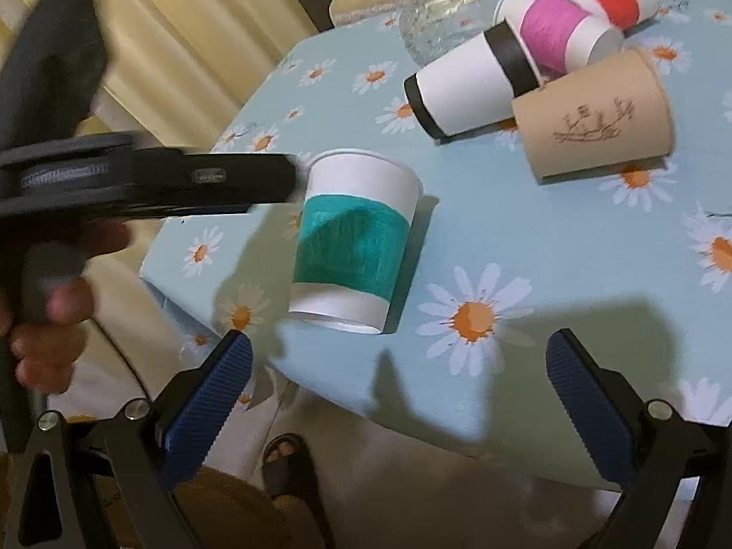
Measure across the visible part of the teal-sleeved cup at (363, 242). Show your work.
Real span ~ 5.8 cm
Endpoints: (301, 226), (403, 253)
Span in the image = sqrt((403 - 301)**2 + (253 - 226)**2) = 106 px
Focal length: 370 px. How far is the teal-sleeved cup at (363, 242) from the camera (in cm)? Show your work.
Depth = focal length * real span / span in the image = 370 * 5.8 / 106 = 20.2 cm
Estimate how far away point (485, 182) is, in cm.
23.9
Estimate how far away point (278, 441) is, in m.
0.635
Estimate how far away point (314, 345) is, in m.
0.230
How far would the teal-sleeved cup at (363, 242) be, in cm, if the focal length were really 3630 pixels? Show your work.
Depth = focal length * real span / span in the image = 3630 * 5.8 / 106 = 198.6 cm
